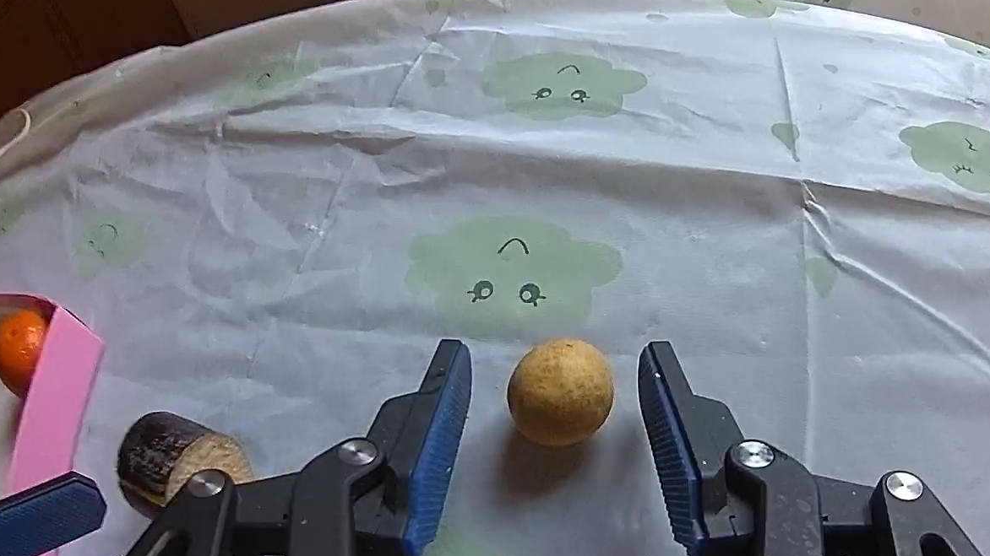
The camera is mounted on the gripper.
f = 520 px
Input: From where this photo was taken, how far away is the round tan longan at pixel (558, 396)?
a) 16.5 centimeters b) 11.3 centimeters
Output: b
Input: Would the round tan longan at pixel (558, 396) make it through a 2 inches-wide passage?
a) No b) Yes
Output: b
